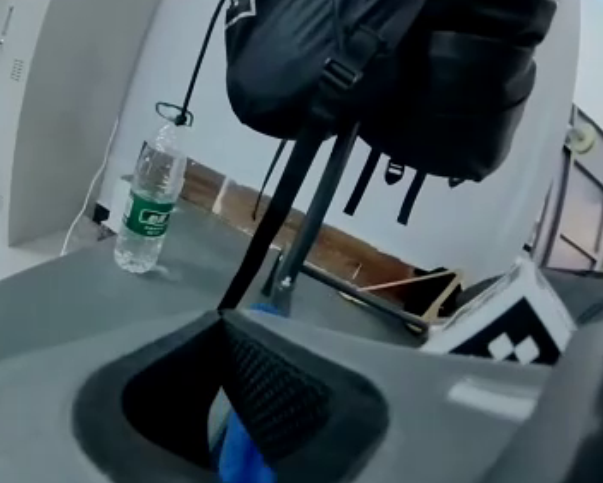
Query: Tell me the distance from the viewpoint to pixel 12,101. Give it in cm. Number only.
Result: 35.4
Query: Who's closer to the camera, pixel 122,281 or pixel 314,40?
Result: pixel 314,40
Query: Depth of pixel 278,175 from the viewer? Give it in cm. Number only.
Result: 83.0
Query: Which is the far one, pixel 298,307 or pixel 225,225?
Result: pixel 225,225
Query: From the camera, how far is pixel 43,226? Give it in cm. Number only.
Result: 63.1
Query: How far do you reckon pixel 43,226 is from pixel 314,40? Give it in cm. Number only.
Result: 103.3
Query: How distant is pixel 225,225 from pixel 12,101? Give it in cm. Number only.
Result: 78.9
